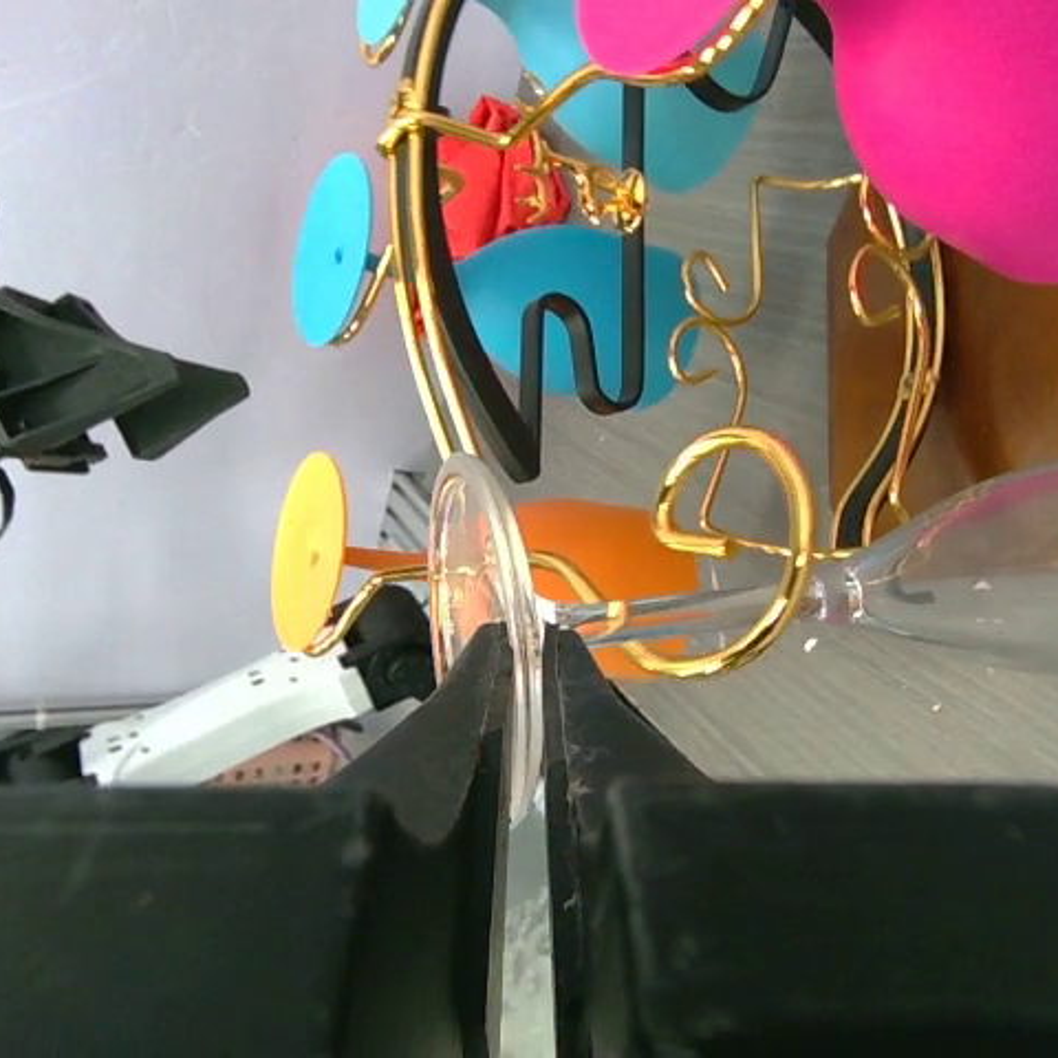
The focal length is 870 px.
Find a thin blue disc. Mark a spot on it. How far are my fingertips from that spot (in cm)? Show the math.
Where the fingertips would meet: at (528, 642), depth ~ 14.9 cm
Thin blue disc: at (336, 236), depth ~ 34.1 cm
Forward = object depth - fingertip depth = 34.1 - 14.9 = 19.2 cm
Right of the fingertips ~ -7.9 cm
Down from the fingertips ~ -13.7 cm
Straight-line distance = sqrt(forward**2 + right**2 + down**2) = sqrt(19.2**2 + (-7.9)**2 + (-13.7)**2) = 24.9 cm
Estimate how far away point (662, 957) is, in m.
0.033
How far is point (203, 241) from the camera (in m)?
0.769
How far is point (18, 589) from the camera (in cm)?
82.8
